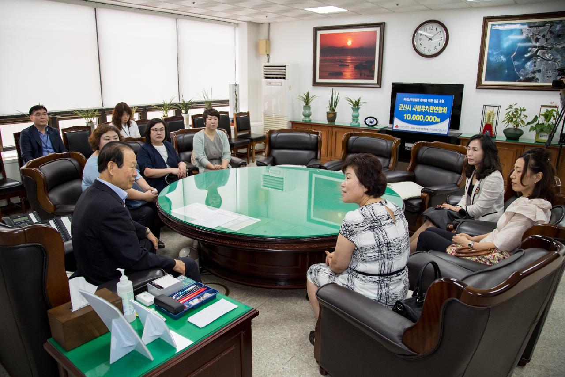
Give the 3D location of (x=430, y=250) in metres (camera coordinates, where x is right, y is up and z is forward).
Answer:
(0.97, -0.41, 2.50)

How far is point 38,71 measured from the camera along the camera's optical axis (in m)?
5.38

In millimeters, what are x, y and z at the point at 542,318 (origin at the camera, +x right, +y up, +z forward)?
(1393, -696, 2047)

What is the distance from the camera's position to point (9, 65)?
508cm

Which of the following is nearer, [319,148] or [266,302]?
[266,302]

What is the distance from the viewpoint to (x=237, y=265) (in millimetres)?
2834

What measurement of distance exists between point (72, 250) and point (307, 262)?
1.50 m

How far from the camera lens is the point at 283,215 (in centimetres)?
271

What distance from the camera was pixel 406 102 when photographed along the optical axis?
625 cm

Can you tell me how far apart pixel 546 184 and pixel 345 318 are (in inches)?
57.0

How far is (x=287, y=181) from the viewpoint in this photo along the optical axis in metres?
3.61

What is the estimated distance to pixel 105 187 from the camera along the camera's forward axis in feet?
6.07

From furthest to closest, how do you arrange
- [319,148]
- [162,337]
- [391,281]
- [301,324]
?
[319,148], [301,324], [391,281], [162,337]

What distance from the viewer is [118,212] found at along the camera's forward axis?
5.92 feet

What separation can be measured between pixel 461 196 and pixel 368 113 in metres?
3.84

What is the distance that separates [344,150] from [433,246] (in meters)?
2.29

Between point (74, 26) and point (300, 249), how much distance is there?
5.39 metres

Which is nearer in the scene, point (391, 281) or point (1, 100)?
point (391, 281)

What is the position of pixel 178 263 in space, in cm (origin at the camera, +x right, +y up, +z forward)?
(-58, -42, 214)

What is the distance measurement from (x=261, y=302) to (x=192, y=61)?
6.08 meters

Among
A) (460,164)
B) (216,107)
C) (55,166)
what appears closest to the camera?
(55,166)

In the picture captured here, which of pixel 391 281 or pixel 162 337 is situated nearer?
pixel 162 337

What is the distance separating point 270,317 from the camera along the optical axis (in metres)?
2.53
